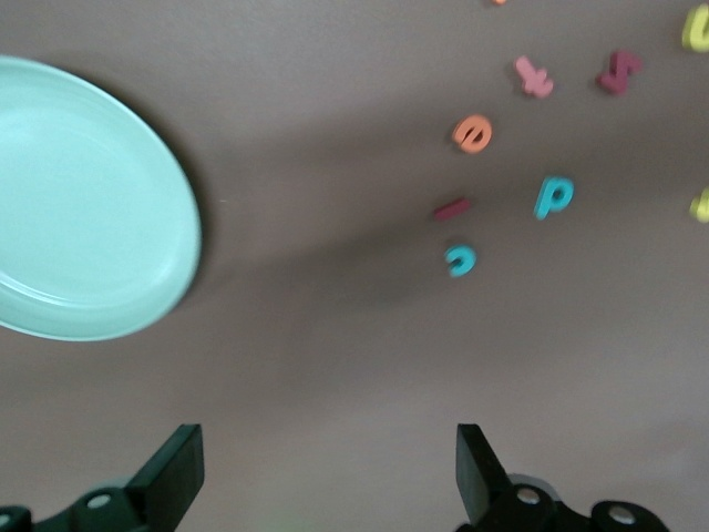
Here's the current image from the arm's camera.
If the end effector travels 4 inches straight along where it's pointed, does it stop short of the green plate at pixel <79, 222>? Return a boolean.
True
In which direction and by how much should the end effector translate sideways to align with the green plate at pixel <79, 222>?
Left by 7.6 inches
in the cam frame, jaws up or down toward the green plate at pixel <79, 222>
Up
